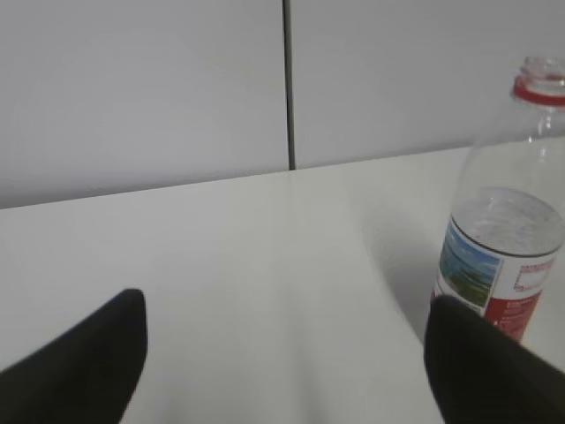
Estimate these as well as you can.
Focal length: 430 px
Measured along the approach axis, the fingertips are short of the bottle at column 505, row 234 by 12 cm.
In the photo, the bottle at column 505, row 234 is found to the right of the gripper.
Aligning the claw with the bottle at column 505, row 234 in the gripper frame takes 12 cm right and 3 cm down.
